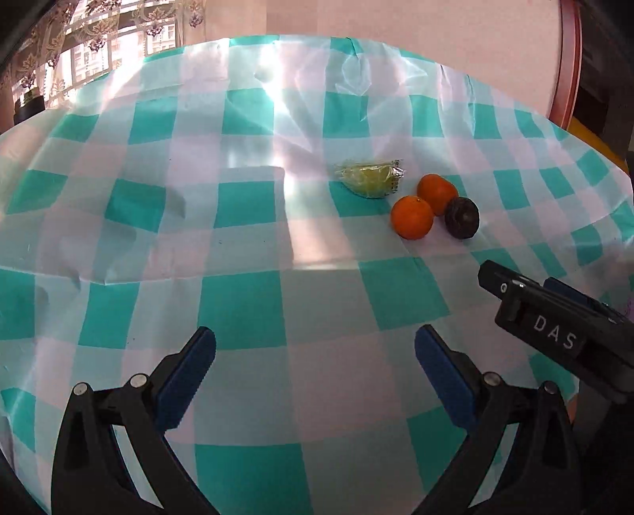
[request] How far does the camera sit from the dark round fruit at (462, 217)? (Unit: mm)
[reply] Estimated at 190 mm.
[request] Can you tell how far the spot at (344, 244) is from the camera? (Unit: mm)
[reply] About 191 mm.
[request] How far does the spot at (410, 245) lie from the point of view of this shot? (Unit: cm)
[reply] 19 cm from the camera.
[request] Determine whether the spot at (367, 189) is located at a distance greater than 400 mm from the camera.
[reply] no
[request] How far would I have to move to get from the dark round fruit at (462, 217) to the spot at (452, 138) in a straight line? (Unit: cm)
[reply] About 15 cm apart.
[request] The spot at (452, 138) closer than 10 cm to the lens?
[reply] no
